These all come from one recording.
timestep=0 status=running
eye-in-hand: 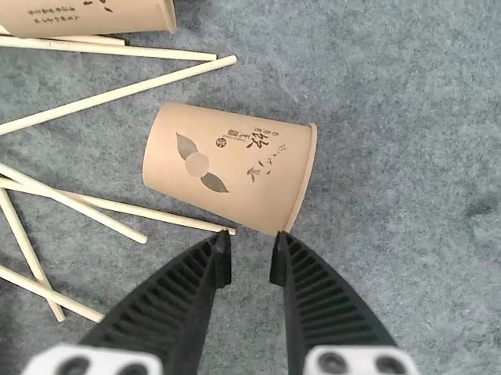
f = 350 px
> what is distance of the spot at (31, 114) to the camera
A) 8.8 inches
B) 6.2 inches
A) 8.8 inches
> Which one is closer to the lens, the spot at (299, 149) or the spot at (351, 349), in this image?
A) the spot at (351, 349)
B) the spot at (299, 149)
A) the spot at (351, 349)
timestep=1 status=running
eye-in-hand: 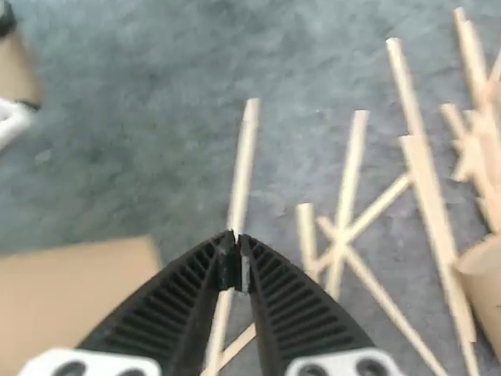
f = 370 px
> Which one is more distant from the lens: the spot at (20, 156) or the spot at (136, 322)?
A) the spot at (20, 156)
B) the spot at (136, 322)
A) the spot at (20, 156)
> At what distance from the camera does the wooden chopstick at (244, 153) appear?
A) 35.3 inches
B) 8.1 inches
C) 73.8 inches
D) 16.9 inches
B) 8.1 inches
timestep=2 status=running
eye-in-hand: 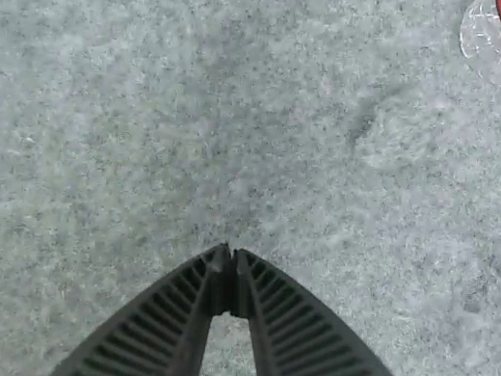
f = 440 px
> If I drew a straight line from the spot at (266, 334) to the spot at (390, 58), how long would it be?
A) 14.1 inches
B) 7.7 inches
B) 7.7 inches
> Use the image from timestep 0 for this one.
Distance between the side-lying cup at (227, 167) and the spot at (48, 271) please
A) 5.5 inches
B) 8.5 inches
A) 5.5 inches
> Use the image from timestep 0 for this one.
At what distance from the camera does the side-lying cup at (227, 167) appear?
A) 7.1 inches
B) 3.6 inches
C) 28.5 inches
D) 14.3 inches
A) 7.1 inches
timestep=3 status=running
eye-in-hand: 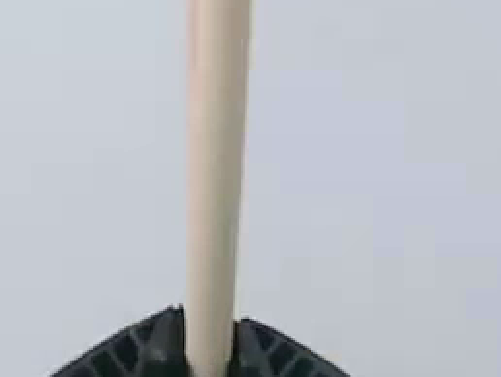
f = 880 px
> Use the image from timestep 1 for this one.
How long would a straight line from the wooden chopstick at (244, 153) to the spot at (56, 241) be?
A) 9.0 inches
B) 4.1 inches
B) 4.1 inches
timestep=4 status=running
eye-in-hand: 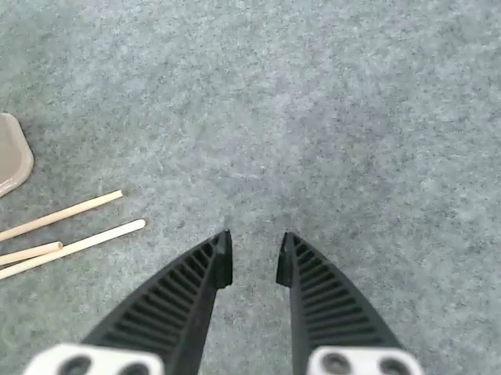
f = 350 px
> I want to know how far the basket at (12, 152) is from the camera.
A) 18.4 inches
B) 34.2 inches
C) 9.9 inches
C) 9.9 inches
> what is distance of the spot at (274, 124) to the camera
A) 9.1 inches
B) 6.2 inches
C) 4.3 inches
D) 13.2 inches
A) 9.1 inches
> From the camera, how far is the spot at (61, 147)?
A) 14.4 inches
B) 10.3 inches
B) 10.3 inches
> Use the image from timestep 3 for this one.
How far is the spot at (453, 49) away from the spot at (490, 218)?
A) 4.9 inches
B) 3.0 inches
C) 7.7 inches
B) 3.0 inches
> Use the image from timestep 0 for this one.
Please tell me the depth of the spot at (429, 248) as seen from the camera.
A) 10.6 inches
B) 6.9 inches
A) 10.6 inches
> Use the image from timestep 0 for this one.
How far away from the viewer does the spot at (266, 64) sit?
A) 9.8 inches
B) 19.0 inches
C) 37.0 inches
A) 9.8 inches
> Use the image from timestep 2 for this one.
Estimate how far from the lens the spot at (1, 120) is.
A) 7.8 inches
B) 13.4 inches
A) 7.8 inches
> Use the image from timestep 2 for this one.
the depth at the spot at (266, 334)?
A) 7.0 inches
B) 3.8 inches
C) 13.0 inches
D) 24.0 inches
B) 3.8 inches
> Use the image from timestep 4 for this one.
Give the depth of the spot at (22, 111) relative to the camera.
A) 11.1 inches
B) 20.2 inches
A) 11.1 inches
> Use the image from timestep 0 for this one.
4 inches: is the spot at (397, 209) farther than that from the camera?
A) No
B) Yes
B) Yes
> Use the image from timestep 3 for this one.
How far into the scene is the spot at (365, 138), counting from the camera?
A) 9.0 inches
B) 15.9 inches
B) 15.9 inches
